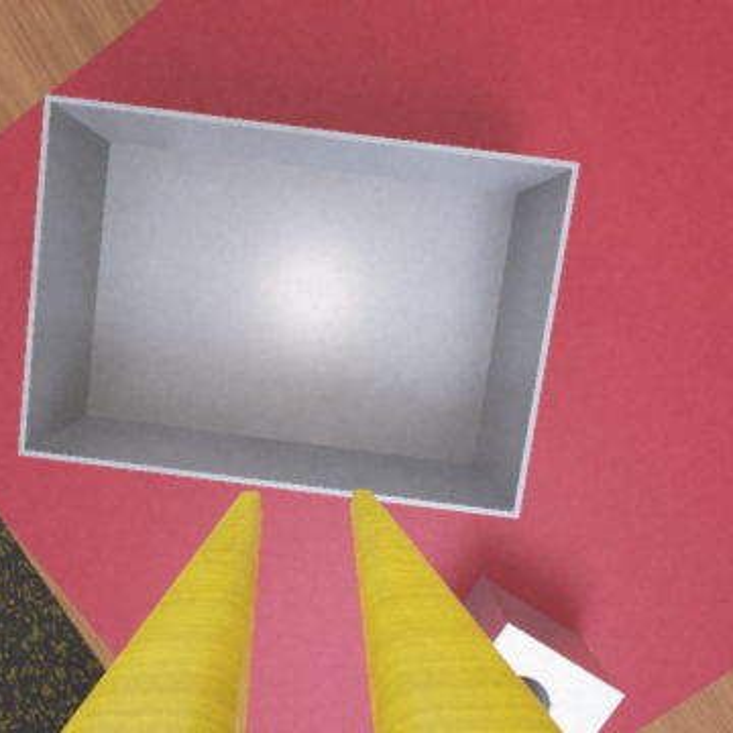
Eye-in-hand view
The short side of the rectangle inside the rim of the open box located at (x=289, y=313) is 12 centimetres.
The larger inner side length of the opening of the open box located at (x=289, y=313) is 18 centimetres.
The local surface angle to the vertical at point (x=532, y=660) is 90 degrees.
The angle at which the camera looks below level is 82 degrees.
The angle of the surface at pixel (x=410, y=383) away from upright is 90 degrees.
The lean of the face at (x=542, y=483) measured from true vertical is 90 degrees.
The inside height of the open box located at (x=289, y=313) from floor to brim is 7 centimetres.
